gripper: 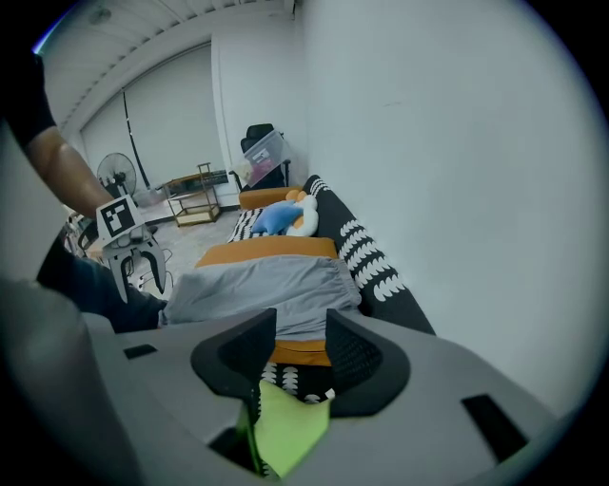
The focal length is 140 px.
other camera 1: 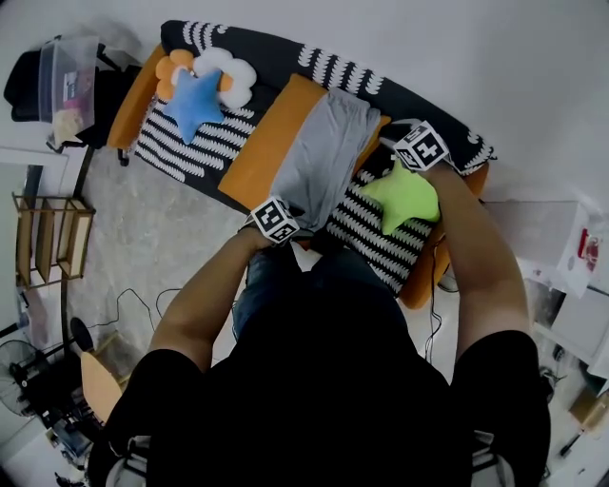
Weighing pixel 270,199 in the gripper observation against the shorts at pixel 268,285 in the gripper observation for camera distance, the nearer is the shorts at pixel 268,285 in the gripper observation.
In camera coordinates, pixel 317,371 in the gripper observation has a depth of 357 millimeters.
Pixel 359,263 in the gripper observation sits 401 millimeters from the camera.
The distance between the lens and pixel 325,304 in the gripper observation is 270 millimeters.
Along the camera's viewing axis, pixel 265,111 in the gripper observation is 1364 millimeters out.
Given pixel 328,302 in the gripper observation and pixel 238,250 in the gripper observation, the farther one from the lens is pixel 238,250 in the gripper observation.
